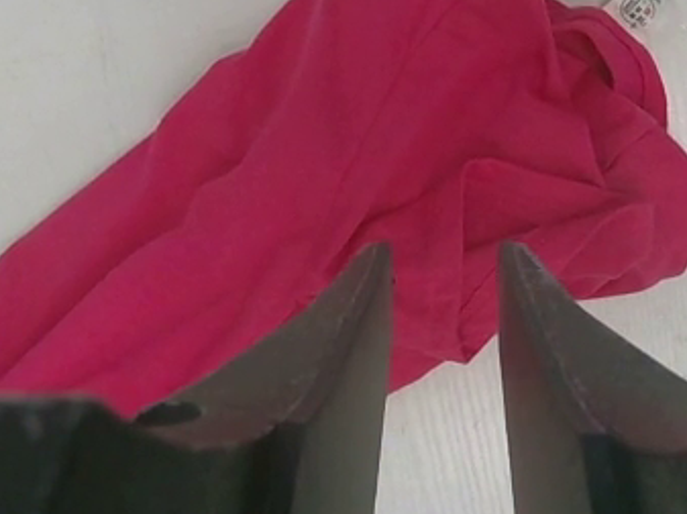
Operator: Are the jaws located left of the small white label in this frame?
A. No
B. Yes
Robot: B. Yes
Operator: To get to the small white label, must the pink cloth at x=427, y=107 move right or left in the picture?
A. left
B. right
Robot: B. right
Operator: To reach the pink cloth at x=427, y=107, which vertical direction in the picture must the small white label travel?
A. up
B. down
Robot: B. down
